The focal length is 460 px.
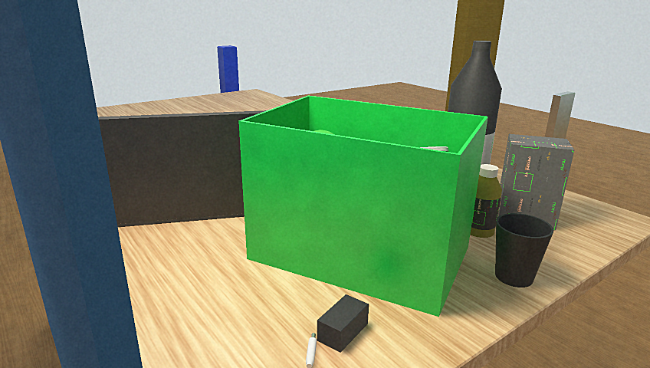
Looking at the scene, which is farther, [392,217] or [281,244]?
[281,244]

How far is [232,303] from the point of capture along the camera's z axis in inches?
24.05

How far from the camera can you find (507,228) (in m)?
0.682

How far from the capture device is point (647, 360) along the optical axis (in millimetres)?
1637

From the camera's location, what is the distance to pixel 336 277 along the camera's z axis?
0.646 m

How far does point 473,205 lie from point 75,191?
0.613 m

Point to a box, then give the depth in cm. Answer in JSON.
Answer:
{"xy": [342, 323], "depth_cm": 53.0}

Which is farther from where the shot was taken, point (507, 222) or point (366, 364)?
point (507, 222)

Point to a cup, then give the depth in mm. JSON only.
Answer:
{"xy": [520, 250], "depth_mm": 625}

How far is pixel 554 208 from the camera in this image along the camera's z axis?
802 mm

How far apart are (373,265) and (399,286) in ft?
0.141

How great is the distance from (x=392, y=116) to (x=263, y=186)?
9.47 inches

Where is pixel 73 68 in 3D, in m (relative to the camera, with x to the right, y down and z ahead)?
(-0.103, -0.047, 0.187)

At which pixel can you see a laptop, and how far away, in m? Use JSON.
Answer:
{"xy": [174, 166], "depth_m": 0.760}

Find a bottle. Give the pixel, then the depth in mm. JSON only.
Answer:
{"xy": [486, 202], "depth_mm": 763}

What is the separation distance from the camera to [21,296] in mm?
1932

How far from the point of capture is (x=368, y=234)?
59.8cm

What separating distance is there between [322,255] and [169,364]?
238 mm

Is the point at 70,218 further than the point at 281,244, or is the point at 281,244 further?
the point at 281,244

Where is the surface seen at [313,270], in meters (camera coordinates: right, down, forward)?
(-0.016, 0.124, 0.660)

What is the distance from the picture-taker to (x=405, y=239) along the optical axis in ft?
1.887
